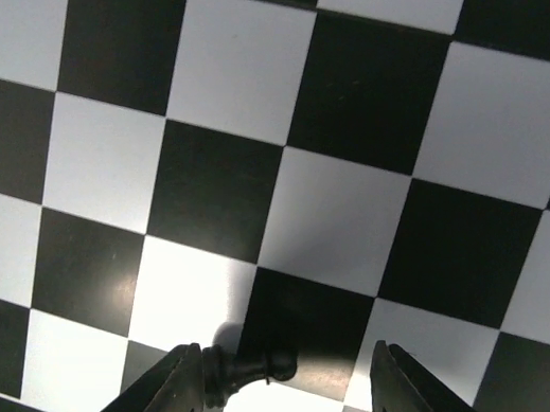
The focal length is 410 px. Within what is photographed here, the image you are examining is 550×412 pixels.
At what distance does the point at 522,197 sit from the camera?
9.6 centimetres

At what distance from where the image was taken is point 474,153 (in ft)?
0.316

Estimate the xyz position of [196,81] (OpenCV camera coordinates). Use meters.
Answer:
(-0.020, -0.031, 0.104)

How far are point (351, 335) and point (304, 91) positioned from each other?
6.3 cm

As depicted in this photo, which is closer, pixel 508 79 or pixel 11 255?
pixel 508 79

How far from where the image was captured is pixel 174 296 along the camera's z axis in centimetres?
11.3

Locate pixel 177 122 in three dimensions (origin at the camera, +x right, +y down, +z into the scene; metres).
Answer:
(-0.025, -0.021, 0.107)

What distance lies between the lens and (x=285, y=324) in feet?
0.358

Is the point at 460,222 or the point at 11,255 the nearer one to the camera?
the point at 460,222

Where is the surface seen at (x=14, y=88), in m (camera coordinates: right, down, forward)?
(-0.071, -0.032, 0.113)

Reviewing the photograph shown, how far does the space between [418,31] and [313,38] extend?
24mm

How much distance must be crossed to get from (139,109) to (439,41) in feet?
0.245

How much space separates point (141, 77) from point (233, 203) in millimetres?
40

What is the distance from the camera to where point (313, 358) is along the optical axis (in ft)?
0.358

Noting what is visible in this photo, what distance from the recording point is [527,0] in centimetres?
9.1

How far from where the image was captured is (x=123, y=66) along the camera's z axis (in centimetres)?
10.7

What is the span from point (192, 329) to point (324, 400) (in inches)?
1.62

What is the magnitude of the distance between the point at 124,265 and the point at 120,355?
27 mm

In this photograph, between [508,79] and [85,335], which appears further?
[85,335]

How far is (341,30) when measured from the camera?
0.319 feet

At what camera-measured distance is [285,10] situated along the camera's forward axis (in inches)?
3.89
